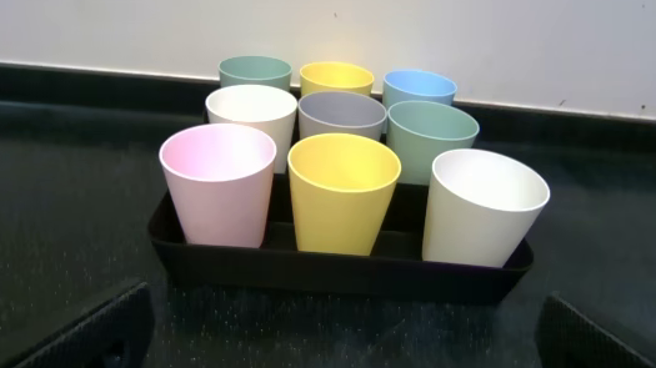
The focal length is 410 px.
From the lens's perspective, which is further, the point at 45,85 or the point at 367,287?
the point at 45,85

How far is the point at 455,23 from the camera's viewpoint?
441 mm

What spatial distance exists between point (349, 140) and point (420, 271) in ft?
0.347

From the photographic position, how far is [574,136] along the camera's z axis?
49.7cm

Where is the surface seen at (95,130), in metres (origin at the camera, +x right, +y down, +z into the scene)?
(-0.259, -0.060, 0.446)

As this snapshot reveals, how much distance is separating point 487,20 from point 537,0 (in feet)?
0.174

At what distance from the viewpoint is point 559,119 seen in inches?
19.09

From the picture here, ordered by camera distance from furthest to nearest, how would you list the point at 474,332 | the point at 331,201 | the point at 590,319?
the point at 474,332 > the point at 331,201 > the point at 590,319

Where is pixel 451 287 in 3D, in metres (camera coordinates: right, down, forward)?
(0.082, 0.069, 0.270)

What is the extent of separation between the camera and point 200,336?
0.249m

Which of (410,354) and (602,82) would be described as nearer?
(410,354)

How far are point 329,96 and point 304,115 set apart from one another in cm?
5.3

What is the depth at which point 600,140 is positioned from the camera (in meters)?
0.500

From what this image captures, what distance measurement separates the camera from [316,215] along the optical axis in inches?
10.11

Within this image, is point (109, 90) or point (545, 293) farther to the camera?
point (109, 90)

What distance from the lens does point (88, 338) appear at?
79 mm

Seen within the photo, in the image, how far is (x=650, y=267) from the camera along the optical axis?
342 mm

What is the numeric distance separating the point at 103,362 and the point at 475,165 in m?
0.263

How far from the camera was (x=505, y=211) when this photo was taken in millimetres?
236

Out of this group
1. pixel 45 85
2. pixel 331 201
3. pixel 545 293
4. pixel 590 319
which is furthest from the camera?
pixel 45 85

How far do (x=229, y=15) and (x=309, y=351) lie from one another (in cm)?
35.7

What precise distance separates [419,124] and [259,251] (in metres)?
0.198

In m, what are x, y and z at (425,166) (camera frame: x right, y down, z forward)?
(0.078, -0.014, 0.324)
